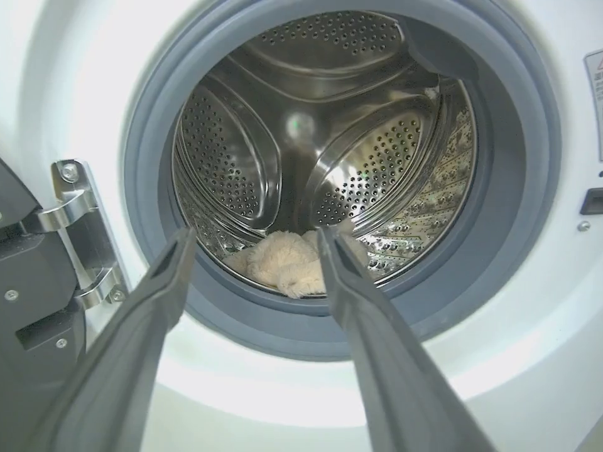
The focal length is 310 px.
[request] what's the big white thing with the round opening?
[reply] a front-loading washing machine
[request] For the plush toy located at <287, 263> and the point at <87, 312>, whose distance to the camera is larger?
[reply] The plush toy located at <287, 263> is the farther one.
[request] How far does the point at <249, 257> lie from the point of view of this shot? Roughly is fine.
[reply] That's 45 cm.
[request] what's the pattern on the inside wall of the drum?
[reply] it's dotted with lots of small round holes.
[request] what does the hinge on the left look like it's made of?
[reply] it looks like it's made of shiny metal.
